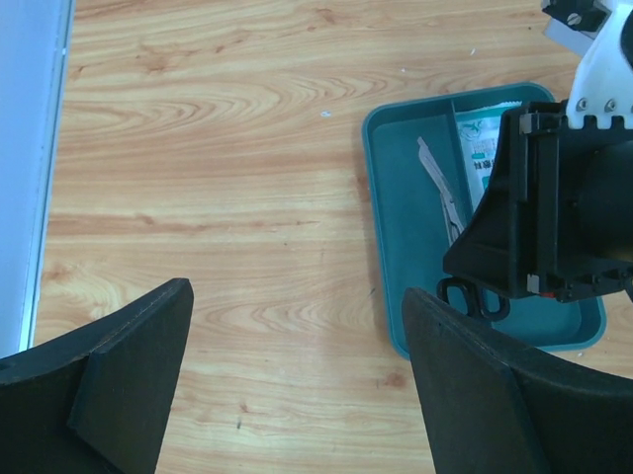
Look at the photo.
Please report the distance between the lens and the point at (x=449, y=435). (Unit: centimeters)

10.3 cm.

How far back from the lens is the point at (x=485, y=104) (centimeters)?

37.8 cm.

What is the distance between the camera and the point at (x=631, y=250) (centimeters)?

18.8 cm.

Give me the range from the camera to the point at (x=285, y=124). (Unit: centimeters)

40.9 cm.

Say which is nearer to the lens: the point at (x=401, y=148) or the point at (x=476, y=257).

The point at (x=476, y=257).

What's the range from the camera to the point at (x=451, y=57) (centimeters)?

40.0 cm.

